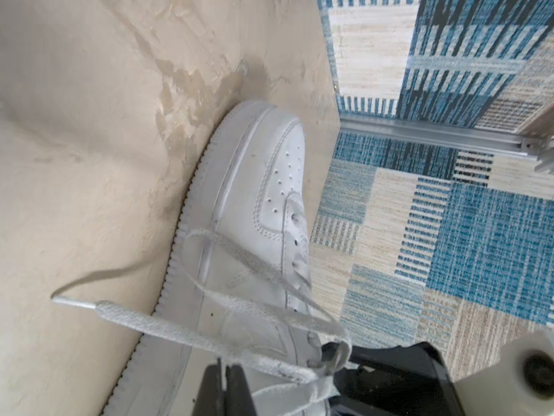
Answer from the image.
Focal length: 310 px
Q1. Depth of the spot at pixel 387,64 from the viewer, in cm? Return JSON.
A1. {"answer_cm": 55.4}

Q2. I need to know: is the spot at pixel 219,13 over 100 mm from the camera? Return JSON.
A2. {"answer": true}

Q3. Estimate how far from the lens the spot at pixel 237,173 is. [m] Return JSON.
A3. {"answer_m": 0.199}

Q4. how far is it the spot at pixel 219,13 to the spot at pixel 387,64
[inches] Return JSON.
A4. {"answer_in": 17.2}

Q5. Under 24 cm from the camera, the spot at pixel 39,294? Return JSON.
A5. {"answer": true}

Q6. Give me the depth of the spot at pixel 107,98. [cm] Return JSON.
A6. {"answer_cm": 12.5}

